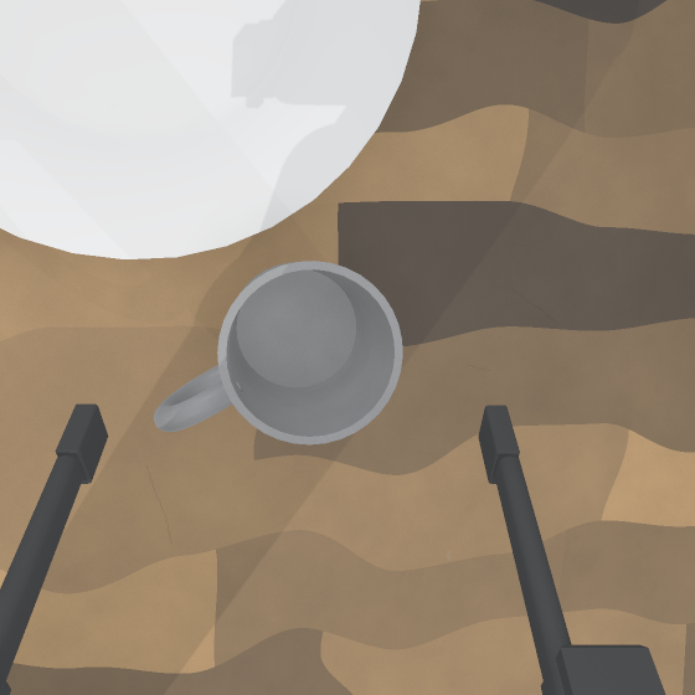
Input: Based on this photo, what's the distance between the mug located at (298, 356) and the point at (616, 464)?
Output: ~7.4 in
Input: Based on this photo, what's the distance between the point at (246, 583) and the point at (139, 654)?
Output: ~2.6 in
Input: Based on this photo, what's the distance between the point at (650, 570) and the point at (17, 657)?
Output: ~13.7 in
Input: Based on this photo, what's the distance between the point at (366, 453) and the point at (194, 436)?
Output: ~3.5 in
Input: Is the gap between the camera and the mug located at (298, 356) smaller than 9.6 in? (yes/no)
Output: No
